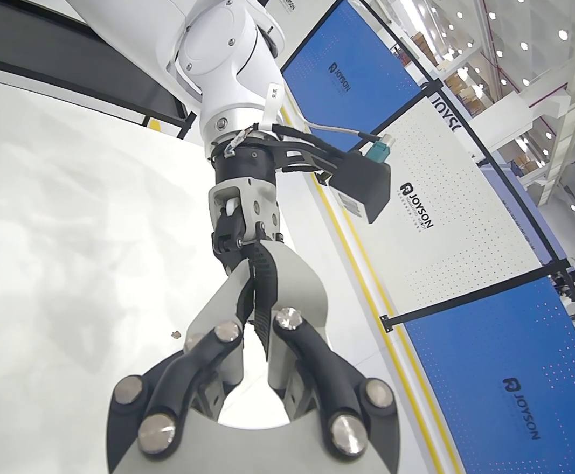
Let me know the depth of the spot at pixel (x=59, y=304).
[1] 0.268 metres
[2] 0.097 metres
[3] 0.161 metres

[1] 0.268 metres

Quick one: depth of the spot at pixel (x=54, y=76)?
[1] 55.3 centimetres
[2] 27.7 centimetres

[1] 55.3 centimetres

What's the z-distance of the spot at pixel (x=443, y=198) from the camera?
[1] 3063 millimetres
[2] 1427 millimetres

[2] 1427 millimetres

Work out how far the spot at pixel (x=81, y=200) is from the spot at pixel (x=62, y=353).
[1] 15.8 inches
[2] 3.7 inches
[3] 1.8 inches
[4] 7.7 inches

[4] 7.7 inches

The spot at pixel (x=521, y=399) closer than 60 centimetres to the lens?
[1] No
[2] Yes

[1] No

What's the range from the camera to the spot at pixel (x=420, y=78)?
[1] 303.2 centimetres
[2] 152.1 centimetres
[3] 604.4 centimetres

[2] 152.1 centimetres

